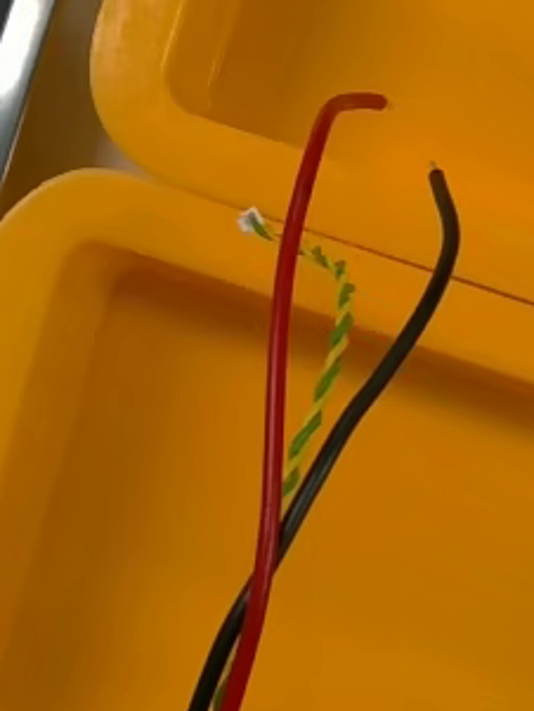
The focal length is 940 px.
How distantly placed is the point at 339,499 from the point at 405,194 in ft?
0.336

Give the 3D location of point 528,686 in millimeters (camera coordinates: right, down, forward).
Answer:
(76, 97, 275)

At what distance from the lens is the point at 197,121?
7.70 inches

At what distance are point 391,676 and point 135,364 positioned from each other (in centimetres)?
11.8

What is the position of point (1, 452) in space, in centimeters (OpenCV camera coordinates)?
(-5.8, 2.1, 20.0)

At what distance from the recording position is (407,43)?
10.25 inches

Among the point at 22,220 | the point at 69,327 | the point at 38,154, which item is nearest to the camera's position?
the point at 22,220

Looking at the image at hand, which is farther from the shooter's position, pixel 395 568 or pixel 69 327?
pixel 395 568

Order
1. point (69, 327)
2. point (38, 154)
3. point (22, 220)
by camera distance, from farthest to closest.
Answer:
point (38, 154) → point (69, 327) → point (22, 220)

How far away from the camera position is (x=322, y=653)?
272mm

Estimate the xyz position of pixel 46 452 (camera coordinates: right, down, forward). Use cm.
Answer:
(-6.2, 2.7, 25.8)

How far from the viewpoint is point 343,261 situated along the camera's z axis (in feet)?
0.649

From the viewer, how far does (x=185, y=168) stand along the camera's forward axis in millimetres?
196

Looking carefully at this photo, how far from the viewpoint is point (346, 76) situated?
26.0 cm

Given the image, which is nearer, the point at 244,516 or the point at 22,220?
the point at 22,220

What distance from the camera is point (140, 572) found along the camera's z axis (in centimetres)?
26.9

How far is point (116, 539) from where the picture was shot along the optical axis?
0.881 feet

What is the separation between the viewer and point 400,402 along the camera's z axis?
0.879 feet

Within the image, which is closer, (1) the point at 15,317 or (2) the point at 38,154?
(1) the point at 15,317

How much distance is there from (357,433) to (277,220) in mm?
89

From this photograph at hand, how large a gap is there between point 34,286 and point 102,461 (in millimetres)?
83

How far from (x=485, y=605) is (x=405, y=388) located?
6.8 cm

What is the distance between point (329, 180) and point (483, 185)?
8.0cm
